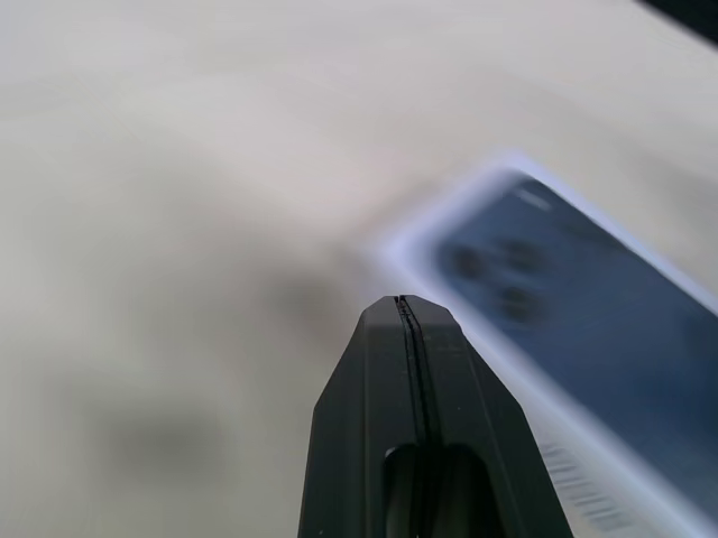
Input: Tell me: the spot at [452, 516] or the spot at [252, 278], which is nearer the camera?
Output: The spot at [452, 516].
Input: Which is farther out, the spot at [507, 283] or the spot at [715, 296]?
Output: The spot at [715, 296].
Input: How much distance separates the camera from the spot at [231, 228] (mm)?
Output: 149 mm.
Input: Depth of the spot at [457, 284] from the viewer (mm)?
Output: 143 mm.
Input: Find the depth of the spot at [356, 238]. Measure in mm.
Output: 155 mm.
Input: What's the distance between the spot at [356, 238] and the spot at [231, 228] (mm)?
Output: 43 mm.
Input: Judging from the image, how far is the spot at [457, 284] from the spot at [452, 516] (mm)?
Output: 90 mm.
